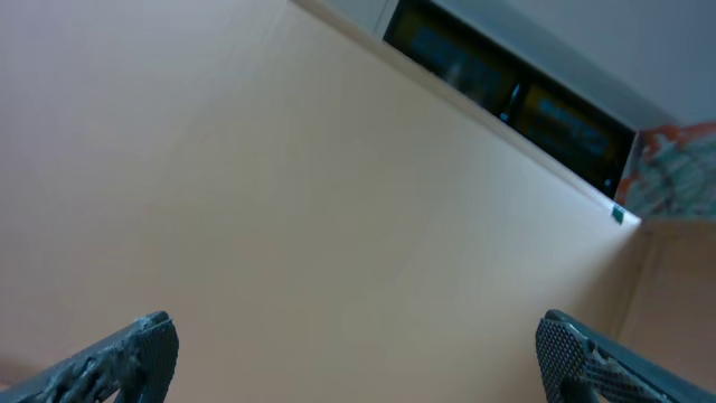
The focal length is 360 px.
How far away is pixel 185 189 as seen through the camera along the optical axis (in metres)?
0.60

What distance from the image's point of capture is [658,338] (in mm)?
842

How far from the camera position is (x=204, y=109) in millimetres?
595

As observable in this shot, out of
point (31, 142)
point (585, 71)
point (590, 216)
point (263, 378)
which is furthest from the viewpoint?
point (585, 71)

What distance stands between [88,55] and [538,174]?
867 millimetres

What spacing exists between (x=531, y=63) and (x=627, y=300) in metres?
0.67

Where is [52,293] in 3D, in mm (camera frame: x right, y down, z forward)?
(-473, 140, 553)

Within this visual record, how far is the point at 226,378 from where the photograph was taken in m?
0.65

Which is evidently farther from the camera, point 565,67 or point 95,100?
point 565,67

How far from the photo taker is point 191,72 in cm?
58.4

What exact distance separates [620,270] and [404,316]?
0.60 m

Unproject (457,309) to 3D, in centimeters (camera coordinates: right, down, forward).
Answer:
(21.0, 23.0, 78.0)

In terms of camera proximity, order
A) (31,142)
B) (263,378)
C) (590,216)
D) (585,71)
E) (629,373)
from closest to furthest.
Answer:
(629,373), (31,142), (263,378), (590,216), (585,71)

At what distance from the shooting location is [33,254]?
54.0cm

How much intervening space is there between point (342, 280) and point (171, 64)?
471 millimetres

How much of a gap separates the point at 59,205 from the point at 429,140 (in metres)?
0.63

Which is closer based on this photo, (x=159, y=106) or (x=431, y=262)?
(x=159, y=106)

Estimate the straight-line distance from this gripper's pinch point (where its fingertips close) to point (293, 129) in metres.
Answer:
0.58

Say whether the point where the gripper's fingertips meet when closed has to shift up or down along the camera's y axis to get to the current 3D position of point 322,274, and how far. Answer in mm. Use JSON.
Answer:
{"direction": "down", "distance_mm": 102}

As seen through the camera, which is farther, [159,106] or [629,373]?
[159,106]

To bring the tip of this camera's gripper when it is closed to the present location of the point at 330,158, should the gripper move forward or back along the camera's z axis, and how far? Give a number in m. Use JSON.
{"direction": "forward", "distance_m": 0.571}

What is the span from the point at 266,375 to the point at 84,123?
51.8 centimetres

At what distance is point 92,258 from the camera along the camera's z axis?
56.4 cm

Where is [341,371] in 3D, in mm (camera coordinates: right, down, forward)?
(-35, 331, 712)

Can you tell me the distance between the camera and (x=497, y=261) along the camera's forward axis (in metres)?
0.80

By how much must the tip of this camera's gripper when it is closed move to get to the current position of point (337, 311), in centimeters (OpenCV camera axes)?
(-4.2, 17.6, 60.2)

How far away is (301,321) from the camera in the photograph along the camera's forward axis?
2.226ft
